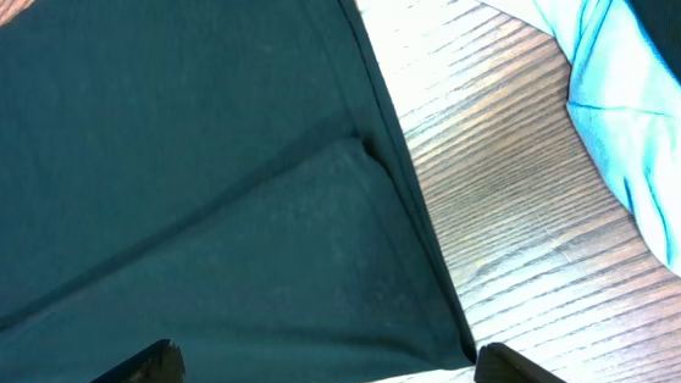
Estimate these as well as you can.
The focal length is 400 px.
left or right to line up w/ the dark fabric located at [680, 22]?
right
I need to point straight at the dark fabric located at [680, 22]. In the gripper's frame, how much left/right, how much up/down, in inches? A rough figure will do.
right by 6 / up by 3
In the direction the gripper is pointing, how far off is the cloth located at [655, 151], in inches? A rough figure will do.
4
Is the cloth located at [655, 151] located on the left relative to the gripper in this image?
no
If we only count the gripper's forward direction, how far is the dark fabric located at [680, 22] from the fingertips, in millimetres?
116
